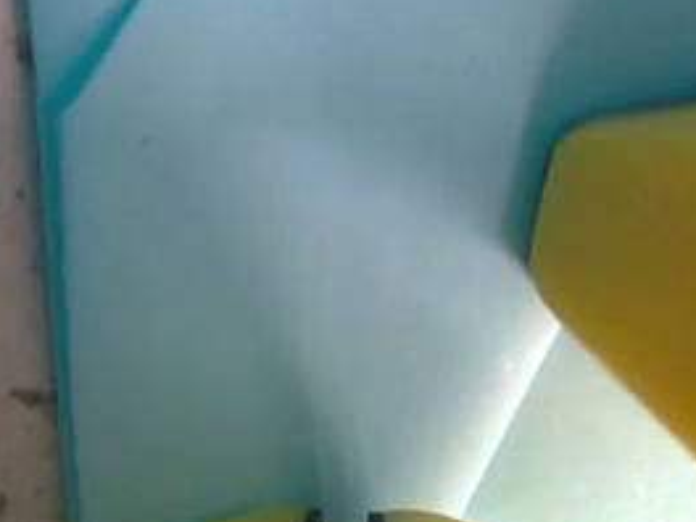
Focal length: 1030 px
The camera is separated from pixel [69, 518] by 8 centimeters.
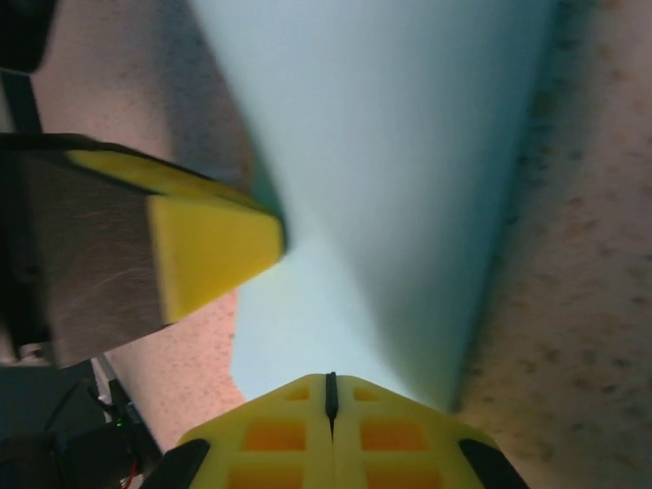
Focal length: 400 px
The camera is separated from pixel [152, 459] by 41 centimeters.
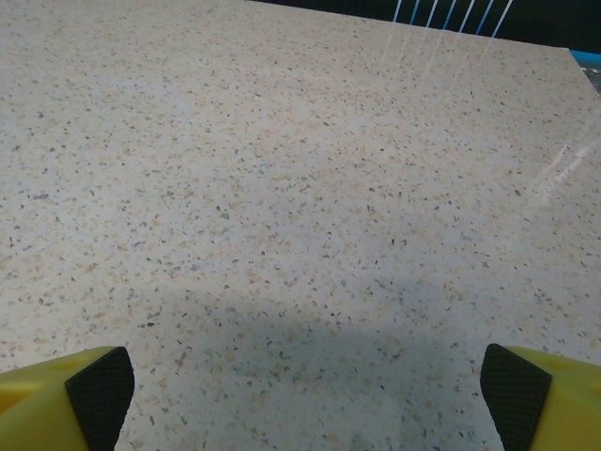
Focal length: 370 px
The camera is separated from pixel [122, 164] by 22 centimeters.
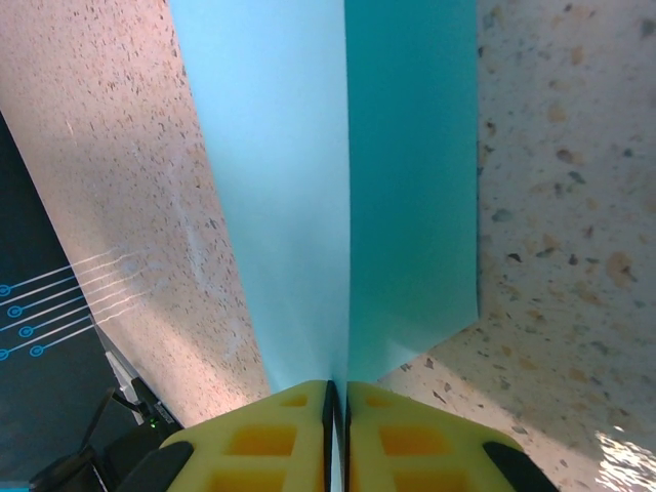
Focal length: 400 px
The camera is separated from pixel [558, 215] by 7 centimeters.
